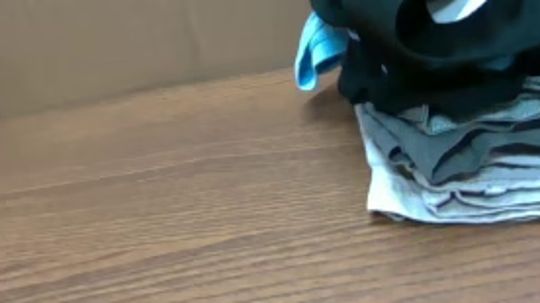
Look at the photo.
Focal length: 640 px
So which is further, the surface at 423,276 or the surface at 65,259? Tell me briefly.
The surface at 65,259, by depth.
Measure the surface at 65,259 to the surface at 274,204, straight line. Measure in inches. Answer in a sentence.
That's roughly 5.8 in.
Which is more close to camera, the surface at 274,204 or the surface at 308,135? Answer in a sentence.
That would be the surface at 274,204.
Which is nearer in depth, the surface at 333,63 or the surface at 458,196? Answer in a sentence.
The surface at 458,196 is nearer.
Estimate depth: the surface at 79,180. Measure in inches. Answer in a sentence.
The depth is 20.5 in.
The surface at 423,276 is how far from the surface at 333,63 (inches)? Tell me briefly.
Somewhere around 7.9 in.
